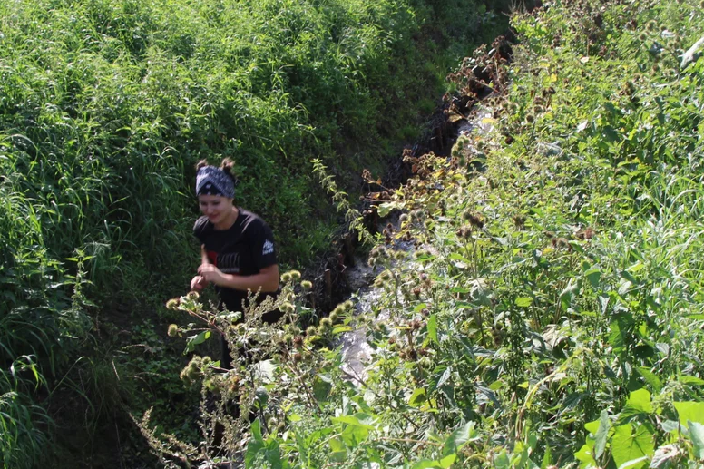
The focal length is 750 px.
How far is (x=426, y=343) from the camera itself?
2891 mm

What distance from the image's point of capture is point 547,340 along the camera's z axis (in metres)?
2.83

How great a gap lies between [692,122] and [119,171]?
389 centimetres

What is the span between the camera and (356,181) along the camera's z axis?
763 cm

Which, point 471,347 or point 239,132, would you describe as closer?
point 471,347

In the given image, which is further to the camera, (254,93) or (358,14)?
(358,14)

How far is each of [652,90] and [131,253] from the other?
12.1 feet

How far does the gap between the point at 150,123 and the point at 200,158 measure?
470 millimetres

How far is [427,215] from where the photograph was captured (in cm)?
440

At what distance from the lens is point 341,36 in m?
8.71

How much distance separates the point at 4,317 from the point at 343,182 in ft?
12.5

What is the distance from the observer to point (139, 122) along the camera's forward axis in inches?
228

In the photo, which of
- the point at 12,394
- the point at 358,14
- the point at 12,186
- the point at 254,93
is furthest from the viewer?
the point at 358,14

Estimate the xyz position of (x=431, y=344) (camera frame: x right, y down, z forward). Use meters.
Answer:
(0.30, 0.42, 2.87)

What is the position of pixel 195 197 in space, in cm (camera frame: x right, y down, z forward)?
(-121, -29, 589)

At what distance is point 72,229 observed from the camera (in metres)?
4.99

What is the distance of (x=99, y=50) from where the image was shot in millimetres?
6554

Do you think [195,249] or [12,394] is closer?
[12,394]

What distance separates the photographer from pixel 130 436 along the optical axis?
4.72 m

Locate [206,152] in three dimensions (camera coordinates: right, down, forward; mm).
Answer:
(-1161, -655, 6044)

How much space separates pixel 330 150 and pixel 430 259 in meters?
4.39

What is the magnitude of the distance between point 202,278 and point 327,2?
5890mm

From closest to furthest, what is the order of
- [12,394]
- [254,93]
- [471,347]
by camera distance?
[471,347] → [12,394] → [254,93]
